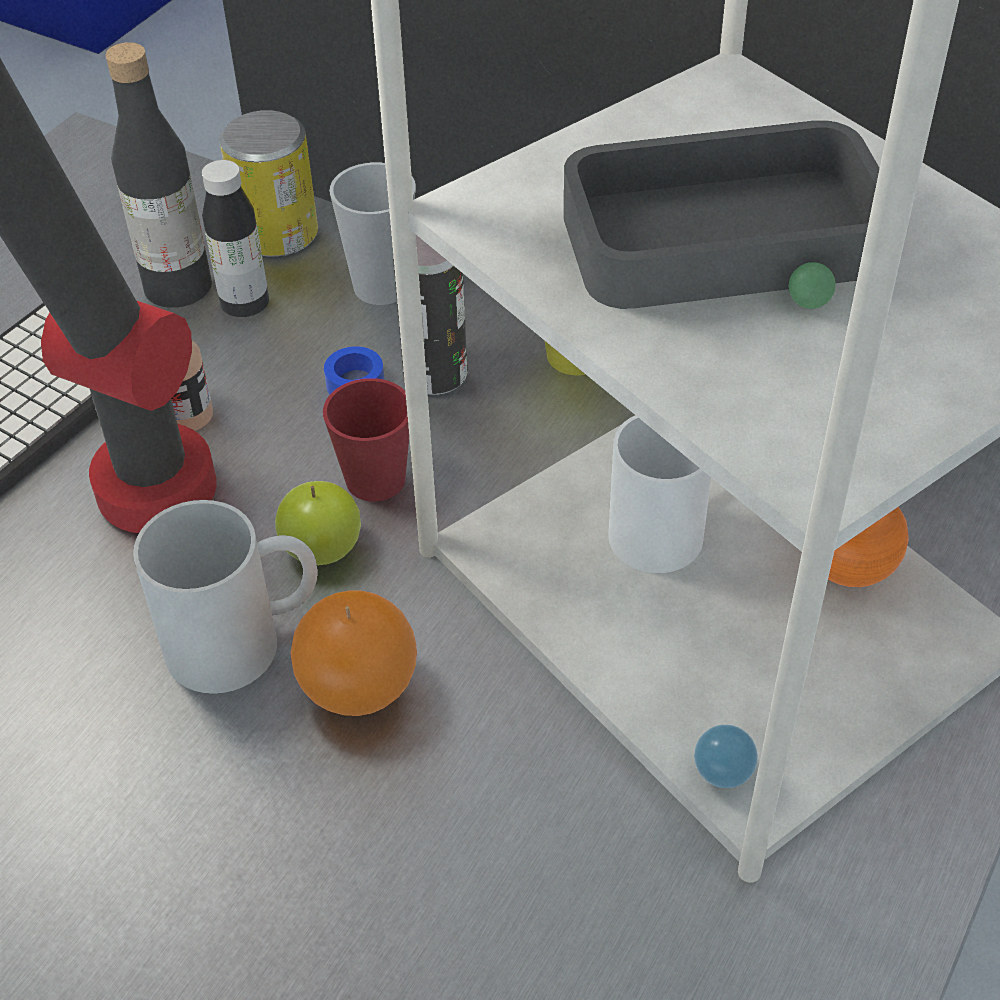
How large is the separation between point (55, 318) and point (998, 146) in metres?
0.816

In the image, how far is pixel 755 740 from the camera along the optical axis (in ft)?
3.253

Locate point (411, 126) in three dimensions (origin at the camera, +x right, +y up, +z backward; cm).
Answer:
(-9.7, 41.1, -166.0)

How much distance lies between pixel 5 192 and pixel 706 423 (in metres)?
0.430

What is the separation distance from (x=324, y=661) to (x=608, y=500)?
274 millimetres

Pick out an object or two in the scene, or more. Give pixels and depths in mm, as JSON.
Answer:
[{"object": "bottle", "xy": [155, 187], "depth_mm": 1222}]

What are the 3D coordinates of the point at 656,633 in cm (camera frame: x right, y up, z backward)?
(10.9, -9.3, -105.2)

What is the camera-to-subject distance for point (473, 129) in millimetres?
1616

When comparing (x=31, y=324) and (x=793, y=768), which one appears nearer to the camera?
(x=793, y=768)

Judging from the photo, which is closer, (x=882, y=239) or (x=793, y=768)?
(x=882, y=239)

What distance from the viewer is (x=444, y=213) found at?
0.885 meters

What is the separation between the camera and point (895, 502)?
2.419ft

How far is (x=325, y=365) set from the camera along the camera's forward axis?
48.58 inches

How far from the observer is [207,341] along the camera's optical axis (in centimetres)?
128.5

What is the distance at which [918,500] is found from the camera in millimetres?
1149

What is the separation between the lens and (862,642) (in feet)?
3.424

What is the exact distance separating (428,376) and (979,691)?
0.485m

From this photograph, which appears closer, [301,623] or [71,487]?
[301,623]
